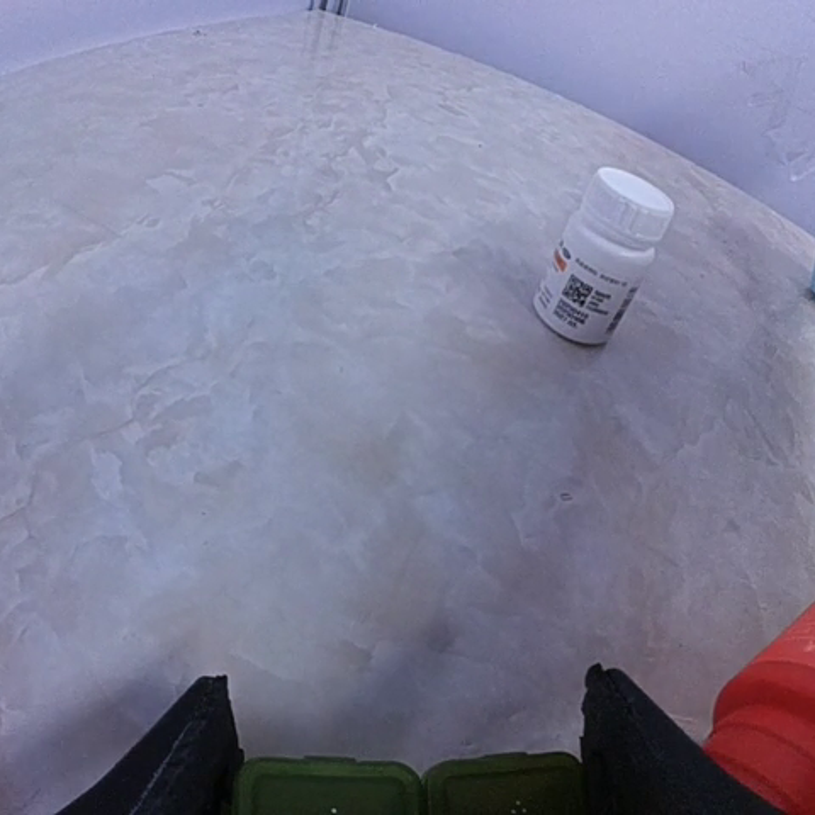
How far is the white capped pill bottle at (601, 255) beyond where the jaws currently end, along the gripper axis?
(A) 12.7 cm
(B) 7.7 cm
(C) 4.6 cm
-> (A) 12.7 cm
Along the viewing direction, how far away is the green containers at (410, 790)?
(A) 7.6 cm
(B) 4.5 cm
-> (A) 7.6 cm
In this wrist-cam shot, is the white capped pill bottle at (601, 255) right of the fingers?
(A) No
(B) Yes
-> (B) Yes
